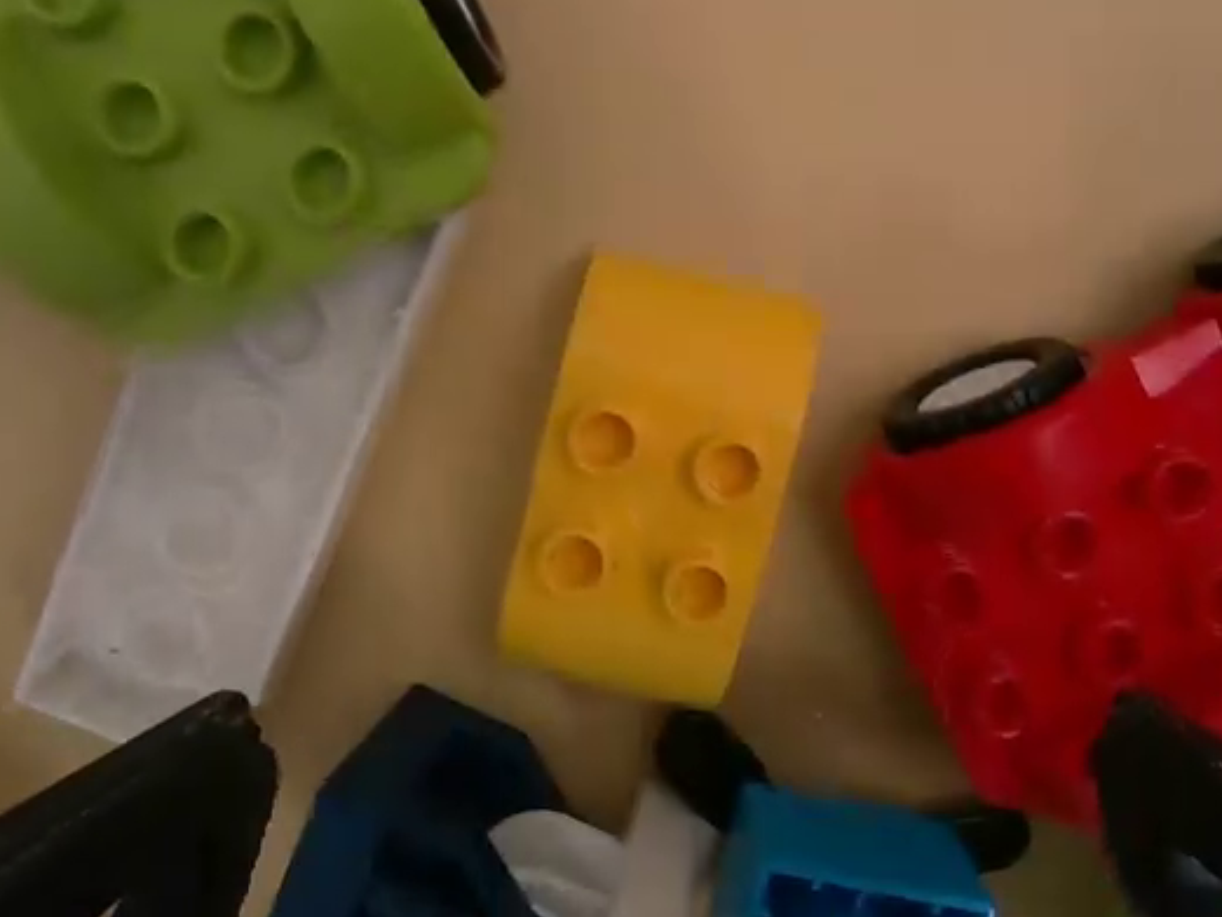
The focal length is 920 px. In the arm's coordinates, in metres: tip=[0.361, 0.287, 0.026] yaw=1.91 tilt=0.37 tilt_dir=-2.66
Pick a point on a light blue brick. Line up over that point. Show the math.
Light blue brick: pixel (852, 885)
Going straight down, the gripper lands at: (687, 655)
Gap right in the image ≈ 0.021 m
Gap up in the image ≈ -0.025 m
Image right, in the arm's axes = (cos(yaw), sin(yaw)) = (cos(1.91), sin(1.91)) = (-0.333, 0.943)
Image up, in the arm's axes = (-sin(yaw), cos(yaw)) = (-0.943, -0.333)
Move = gap right × image right + gap up × image up = 0.021 × (-0.333, 0.943) + (-0.025) × (-0.943, -0.333) = (0.017, 0.028) m
Goal = tip + move = (0.361, 0.287) + (0.017, 0.028) = (0.378, 0.315) m
Length of the move = √(0.017² + 0.028²) = 0.033 m
Lined up before moving (within 0.02 m)? 0.033 ≥ 0.02, so no
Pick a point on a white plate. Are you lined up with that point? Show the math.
White plate: pixel (233, 479)
Going straight down, the gripper lands at: (687, 655)
Gap right in the image ≈ -0.063 m
Gap up in the image ≈ 0.022 m
Image right, in the arm's axes = (cos(yaw), sin(yaw)) = (cos(1.91), sin(1.91)) = (-0.333, 0.943)
Image up, in the arm's axes = (-sin(yaw), cos(yaw)) = (-0.943, -0.333)
Move = gap right × image right + gap up × image up = -0.063 × (-0.333, 0.943) + 0.022 × (-0.943, -0.333) = (0.000, -0.067) m
Goal = tip + move = (0.361, 0.287) + (0.000, -0.067) = (0.361, 0.220) m
Length of the move = √(0.000² + (-0.067)²) = 0.067 m
Lined up (within 0.02 m)? 0.067 ≥ 0.02, so no
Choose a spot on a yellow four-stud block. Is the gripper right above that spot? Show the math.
Yellow four-stud block: pixel (664, 479)
Going straight down, the gripper lands at: (687, 655)
Gap right in the image ≈ -0.003 m
Gap up in the image ≈ 0.024 m
Image right, in the arm's axes = (cos(yaw), sin(yaw)) = (cos(1.91), sin(1.91)) = (-0.333, 0.943)
Image up, in the arm's axes = (-sin(yaw), cos(yaw)) = (-0.943, -0.333)
Move = gap right × image right + gap up × image up = -0.003 × (-0.333, 0.943) + 0.024 × (-0.943, -0.333) = (-0.022, -0.011) m
Goal = tip + move = (0.361, 0.287) + (-0.022, -0.011) = (0.339, 0.276) m
Length of the move = √((-0.022)² + (-0.011)²) = 0.025 m
Lined up (within 0.02 m)? 0.025 ≥ 0.02, so no
